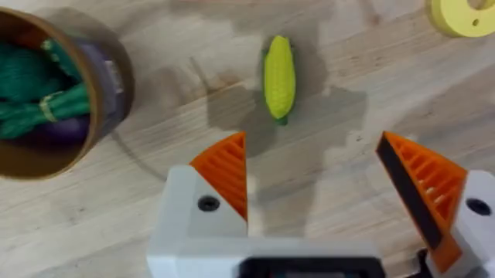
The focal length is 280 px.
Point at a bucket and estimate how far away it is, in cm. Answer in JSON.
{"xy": [97, 116], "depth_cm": 23.8}
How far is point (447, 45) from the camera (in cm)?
32.2
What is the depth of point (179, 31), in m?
0.314
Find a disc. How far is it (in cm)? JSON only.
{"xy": [464, 15], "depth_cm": 30.5}
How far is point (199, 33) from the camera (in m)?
0.315
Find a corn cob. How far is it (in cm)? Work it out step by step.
Pixel: (278, 76)
Endpoints: (279, 35), (279, 123)
Apparent size = 123 - 35 = 88 px
Physical size ≈ 9.5 cm
Distance from the camera = focal length * physical size / apparent size = 280 * 9.5 / 88 = 30.2 cm
